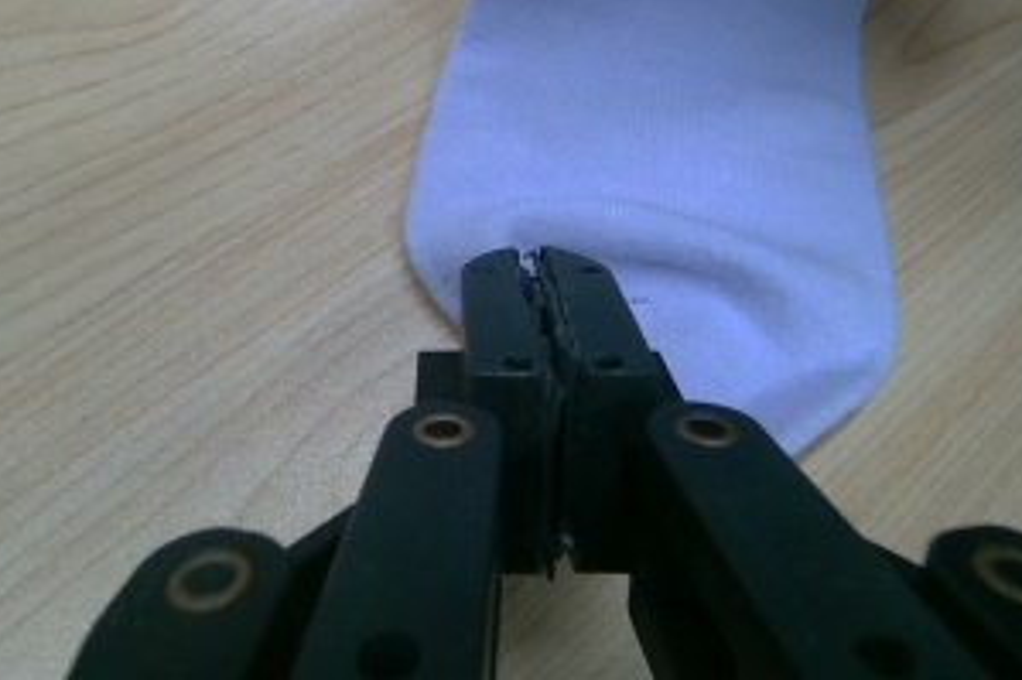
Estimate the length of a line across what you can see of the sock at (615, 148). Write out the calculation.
Actual span ~ 8.1 cm
Edges: (423, 143), (871, 156)
Apparent span = sqrt((871 - 423)**2 + (156 - 143)**2) = 448 px
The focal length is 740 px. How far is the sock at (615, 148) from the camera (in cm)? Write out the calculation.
Depth = focal length * actual span / apparent span = 740 * 8.1 / 448 = 13.4 cm
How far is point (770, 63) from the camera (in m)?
0.14
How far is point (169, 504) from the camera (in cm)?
9.9
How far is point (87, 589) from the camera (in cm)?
9.4
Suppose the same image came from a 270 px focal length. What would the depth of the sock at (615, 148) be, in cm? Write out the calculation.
Depth = focal length * actual span / apparent span = 270 * 8.1 / 448 = 4.9 cm
